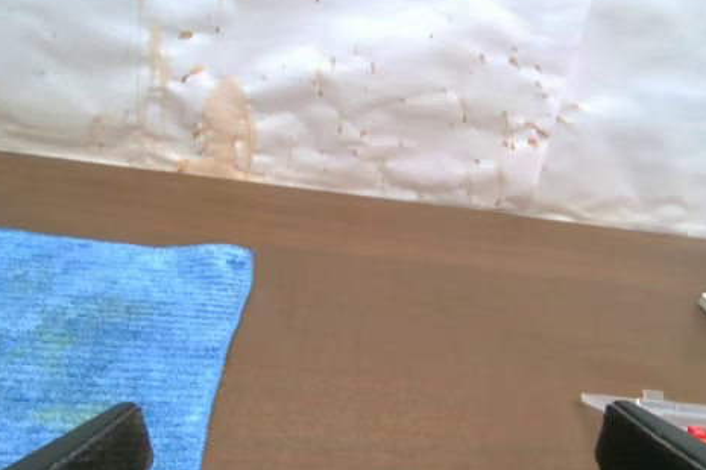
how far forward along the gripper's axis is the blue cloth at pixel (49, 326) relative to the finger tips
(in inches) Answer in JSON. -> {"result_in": 7.5}
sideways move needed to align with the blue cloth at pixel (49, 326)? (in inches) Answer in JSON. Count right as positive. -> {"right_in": -8.9}
